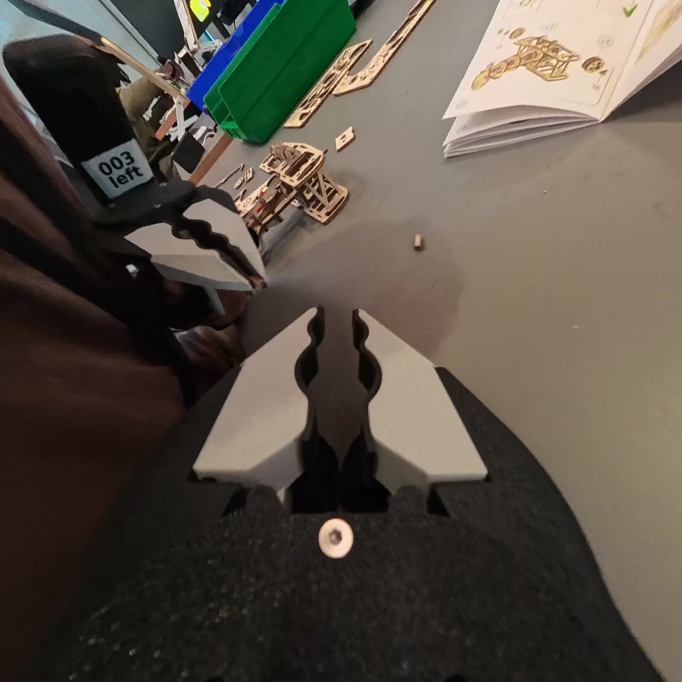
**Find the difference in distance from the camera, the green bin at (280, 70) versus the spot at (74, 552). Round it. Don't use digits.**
forty centimetres

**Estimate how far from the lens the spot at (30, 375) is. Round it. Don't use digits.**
eleven centimetres

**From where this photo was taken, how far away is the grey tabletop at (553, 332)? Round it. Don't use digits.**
twelve centimetres

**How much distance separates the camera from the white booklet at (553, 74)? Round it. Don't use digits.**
sixteen centimetres

